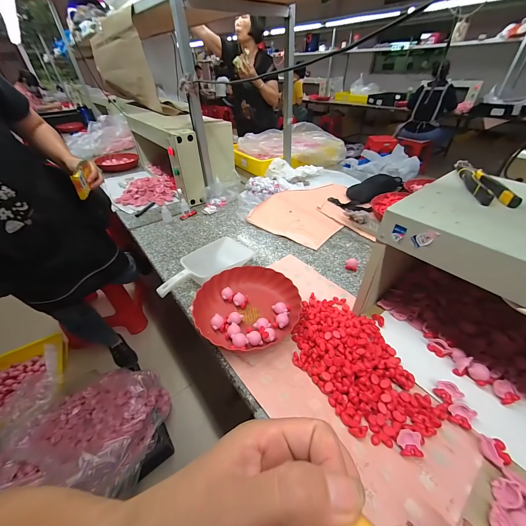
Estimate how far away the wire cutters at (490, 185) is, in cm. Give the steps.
Endpoints: (454, 165), (517, 207)
Actual size ≈ 14.6 cm
Size in the image = √((517 - 454)² + (207 - 165)²) = 76 px
Focal length ≈ 240 px
Distance from the camera = focal length · actual size / size in the image = 240 · 14.6 / 76 = 46.1 cm
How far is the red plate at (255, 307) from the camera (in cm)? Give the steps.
Endpoints: (191, 308), (301, 308)
Actual size ≈ 26.4 cm
Size in the image = 301 - 191 = 110 px
Distance from the camera = focal length · actual size / size in the image = 240 · 26.4 / 110 = 57.6 cm
